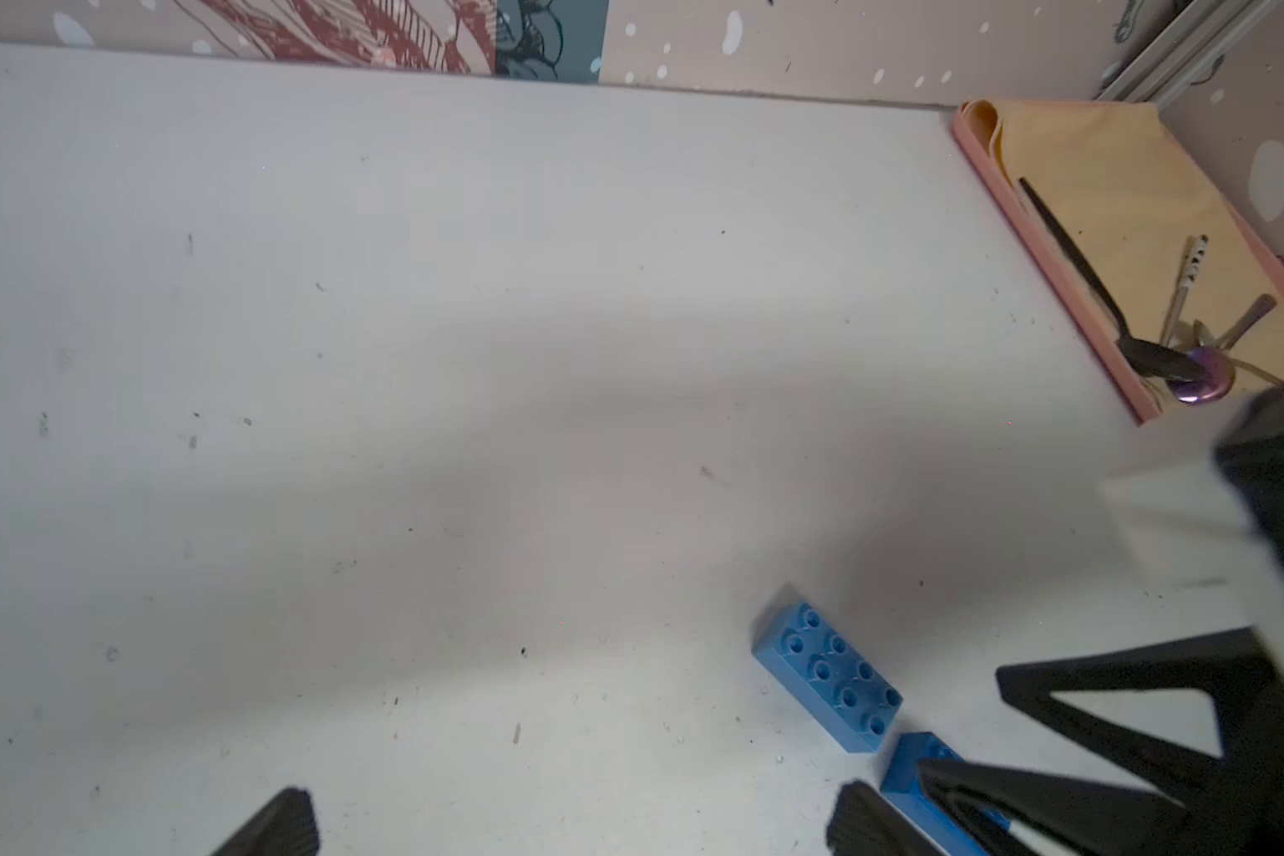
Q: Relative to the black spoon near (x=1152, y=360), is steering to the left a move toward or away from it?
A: Away from
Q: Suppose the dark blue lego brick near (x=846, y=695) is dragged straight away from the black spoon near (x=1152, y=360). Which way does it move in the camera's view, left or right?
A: Left
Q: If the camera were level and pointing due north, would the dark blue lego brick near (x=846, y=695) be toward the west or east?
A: East
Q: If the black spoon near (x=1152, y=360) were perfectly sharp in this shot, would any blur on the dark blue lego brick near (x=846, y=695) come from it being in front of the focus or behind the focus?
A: In front of the focus
